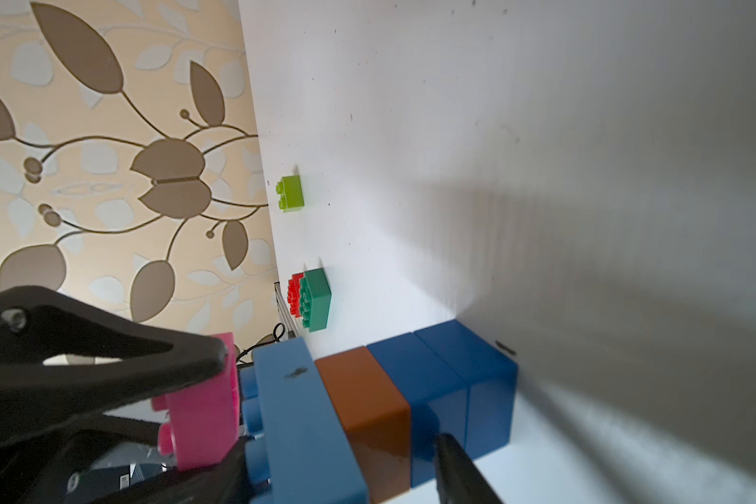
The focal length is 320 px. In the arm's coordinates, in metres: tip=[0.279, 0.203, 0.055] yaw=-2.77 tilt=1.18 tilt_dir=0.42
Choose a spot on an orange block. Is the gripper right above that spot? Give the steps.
Orange block: at (371, 419)
Going straight down, the gripper lands at: (483, 400)
Error right in the picture ≈ 0.008 m (as if seen from straight overhead; perspective puts the point's pixel left of the landing spot)
Error up in the picture ≈ 0.024 m (as if seen from straight overhead; perspective puts the point's pixel below the landing spot)
Picture right, in the arm's axes = (cos(yaw), sin(yaw)) = (cos(-2.77), sin(-2.77)) = (-0.932, -0.363)
Picture up, in the arm's axes = (-sin(yaw), cos(yaw)) = (0.363, -0.932)
Move = error right × picture right + error up × picture up = 0.008 × (-0.932, -0.363) + 0.024 × (0.363, -0.932) = (0.001, -0.025) m
Goal = tip + move = (0.279, 0.203) + (0.001, -0.025) = (0.280, 0.178) m
Distance to move = √(0.001² + (-0.025)²) = 0.025 m
Lined up (within 0.02 m)? 0.025 ≥ 0.02, so no
